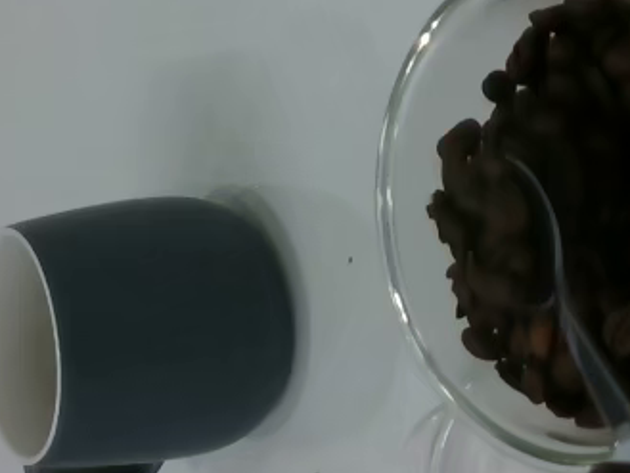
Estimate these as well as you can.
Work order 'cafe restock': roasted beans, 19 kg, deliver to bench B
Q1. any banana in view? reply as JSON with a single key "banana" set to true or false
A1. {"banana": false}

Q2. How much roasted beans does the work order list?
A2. 19 kg

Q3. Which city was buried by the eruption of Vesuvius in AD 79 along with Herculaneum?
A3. Pompeii was buried along with Herculaneum.

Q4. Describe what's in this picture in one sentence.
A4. A dark mug with a pale interior lies on its side on a white surface, next to a clear glass bowl of dark brown beans with a metal spoon in it.

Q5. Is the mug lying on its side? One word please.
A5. Yes

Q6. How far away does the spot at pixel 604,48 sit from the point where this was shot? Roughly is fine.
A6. Roughly 21 cm.

